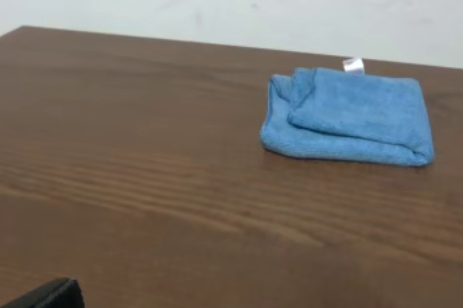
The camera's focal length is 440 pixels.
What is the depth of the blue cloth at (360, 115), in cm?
42.6
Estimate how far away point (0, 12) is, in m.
0.72
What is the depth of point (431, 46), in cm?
60.4
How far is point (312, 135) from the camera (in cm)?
40.9
